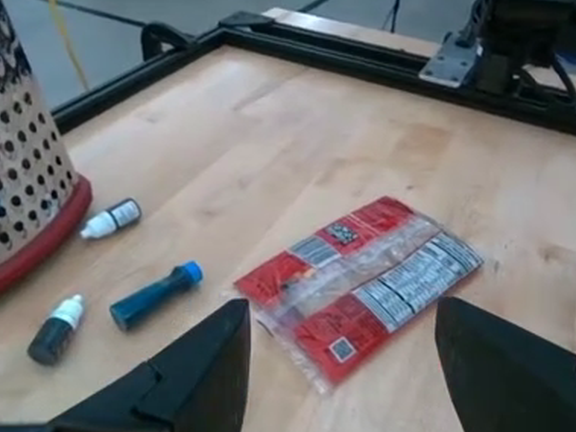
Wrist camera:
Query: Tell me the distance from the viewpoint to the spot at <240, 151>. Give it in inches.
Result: 19.4 in.
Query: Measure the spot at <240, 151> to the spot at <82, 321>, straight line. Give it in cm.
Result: 23.1 cm.
